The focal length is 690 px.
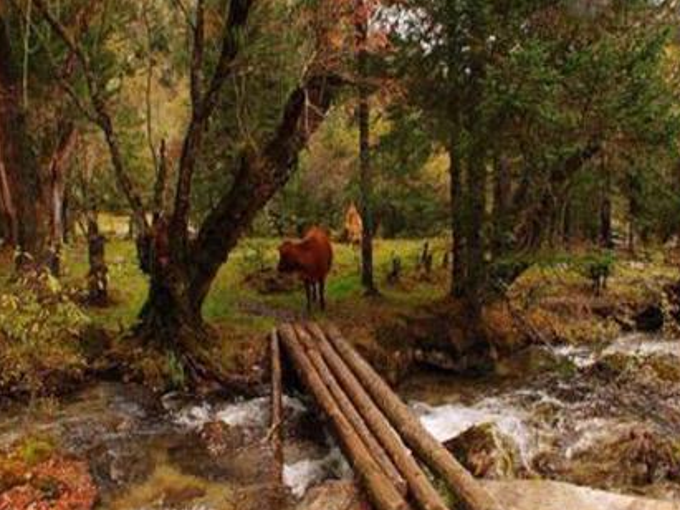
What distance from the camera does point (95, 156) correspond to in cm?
1712

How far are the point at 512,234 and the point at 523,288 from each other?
2.35 meters

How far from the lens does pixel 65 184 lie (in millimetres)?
13334

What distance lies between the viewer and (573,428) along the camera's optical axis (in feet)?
28.2

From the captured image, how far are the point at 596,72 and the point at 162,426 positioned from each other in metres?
7.31

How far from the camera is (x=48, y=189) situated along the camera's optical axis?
37.0 feet

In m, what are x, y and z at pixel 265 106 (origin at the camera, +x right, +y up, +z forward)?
(-1.62, 3.22, 15.10)

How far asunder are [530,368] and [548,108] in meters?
4.38

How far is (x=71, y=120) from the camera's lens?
11.4m

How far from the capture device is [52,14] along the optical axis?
28.9 ft

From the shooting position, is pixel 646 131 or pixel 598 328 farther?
pixel 598 328

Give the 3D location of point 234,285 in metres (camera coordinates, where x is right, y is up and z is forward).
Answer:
(-2.23, -0.65, 14.53)

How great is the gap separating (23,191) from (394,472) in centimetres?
868

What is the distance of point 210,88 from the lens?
9.12 meters

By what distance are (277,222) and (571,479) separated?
15839 millimetres

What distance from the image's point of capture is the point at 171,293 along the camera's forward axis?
386 inches

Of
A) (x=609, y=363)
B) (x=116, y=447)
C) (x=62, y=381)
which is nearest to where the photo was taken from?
(x=116, y=447)

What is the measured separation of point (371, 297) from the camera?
13264 mm

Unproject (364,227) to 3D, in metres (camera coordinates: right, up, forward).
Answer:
(0.49, 0.54, 13.64)

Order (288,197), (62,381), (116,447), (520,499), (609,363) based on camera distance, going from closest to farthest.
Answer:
(520,499) → (116,447) → (62,381) → (609,363) → (288,197)

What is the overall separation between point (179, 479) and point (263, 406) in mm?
2265

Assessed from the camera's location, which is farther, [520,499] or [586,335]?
[586,335]

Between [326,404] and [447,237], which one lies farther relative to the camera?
[447,237]
